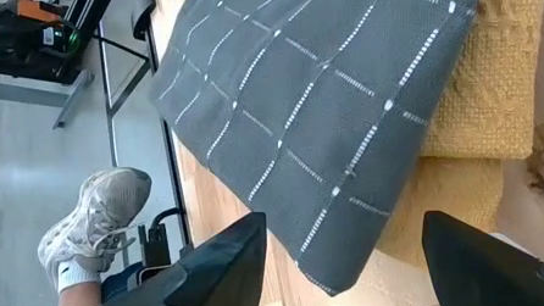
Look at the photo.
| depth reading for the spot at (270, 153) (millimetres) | 155 |
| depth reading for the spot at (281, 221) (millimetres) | 150 |
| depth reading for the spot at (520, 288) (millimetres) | 61 |
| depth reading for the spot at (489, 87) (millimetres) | 125 |
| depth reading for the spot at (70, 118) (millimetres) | 2927 |
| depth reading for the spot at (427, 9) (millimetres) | 118 |
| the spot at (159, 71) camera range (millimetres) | 227 |
